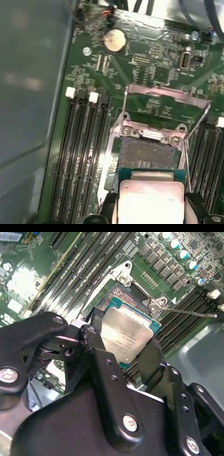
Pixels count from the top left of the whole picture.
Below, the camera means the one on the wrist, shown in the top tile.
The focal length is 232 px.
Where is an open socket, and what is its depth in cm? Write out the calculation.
Position in the image: (147, 151)
Edges: (119, 153), (179, 160)
Apparent size = sqrt((179 - 119)**2 + (160 - 153)**2) = 60 px
True size ~ 5.8 cm
Depth = focal length * true size / apparent size = 232 * 5.8 / 60 = 22.4 cm
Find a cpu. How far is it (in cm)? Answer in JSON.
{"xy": [150, 209], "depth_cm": 15.0}
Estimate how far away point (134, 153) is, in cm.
21.9
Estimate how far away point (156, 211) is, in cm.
15.0
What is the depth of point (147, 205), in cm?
14.9
